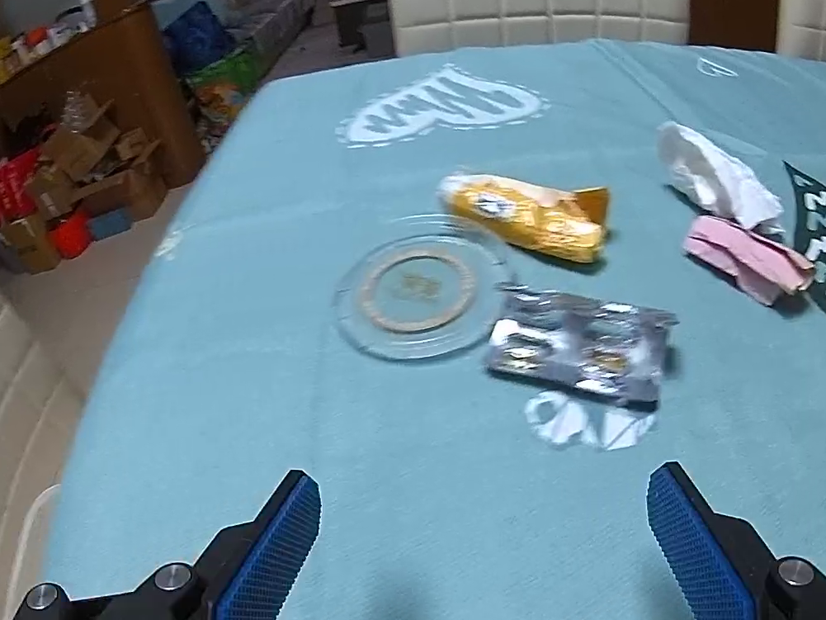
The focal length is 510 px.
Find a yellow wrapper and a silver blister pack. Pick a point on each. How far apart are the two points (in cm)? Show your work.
Yellow wrapper: at (534, 216), depth ≈ 24.2 cm
Silver blister pack: at (579, 347), depth ≈ 20.9 cm
Offset in the image plane ≈ 6.5 cm
Depth offset = 24.2 - 20.9 = 3.3 cm
Straight-line distance = sqrt(offset in the image plane^2 + depth offset^2) = sqrt(6.5^2 + 3.3^2) = 7.3 cm
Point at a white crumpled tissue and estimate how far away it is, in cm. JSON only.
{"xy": [711, 173], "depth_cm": 23.9}
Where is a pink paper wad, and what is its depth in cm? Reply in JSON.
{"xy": [748, 256], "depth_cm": 21.7}
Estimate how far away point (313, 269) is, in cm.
25.9
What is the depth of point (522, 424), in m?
0.191
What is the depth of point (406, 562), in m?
0.159
